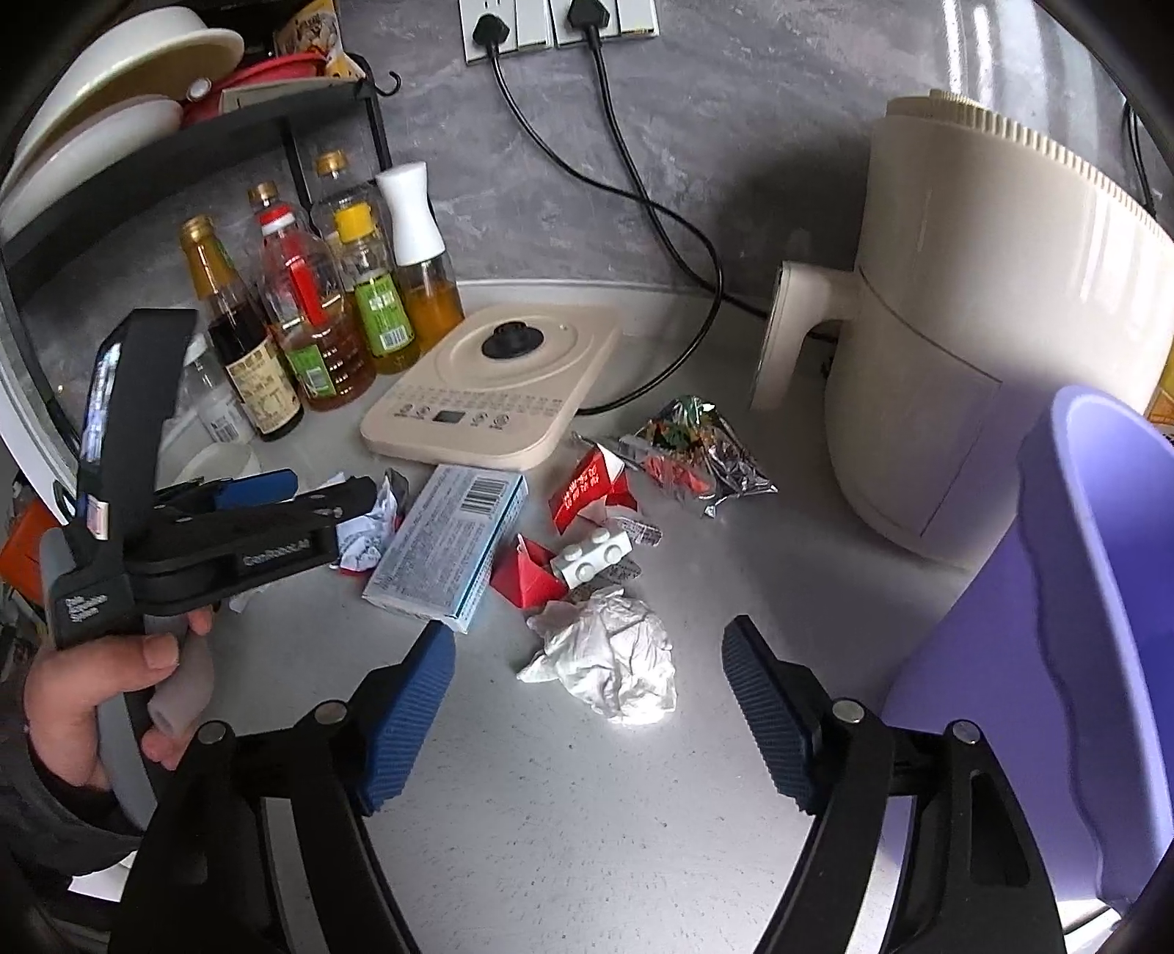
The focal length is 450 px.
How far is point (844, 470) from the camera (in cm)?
25.5
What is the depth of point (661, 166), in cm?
30.4
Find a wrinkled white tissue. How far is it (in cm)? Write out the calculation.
Position in the image: (609, 647)
Endpoints: (585, 701), (631, 598)
Size in pixels = sqrt((631 - 585)^2 + (701 - 598)^2) = 113 px
Physical size ≈ 5.5 cm
Depth = focal length * physical size / size in pixels = 450 * 5.5 / 113 = 21.9 cm
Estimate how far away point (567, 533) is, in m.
0.273
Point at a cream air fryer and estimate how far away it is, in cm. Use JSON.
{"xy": [943, 395], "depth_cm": 16.0}
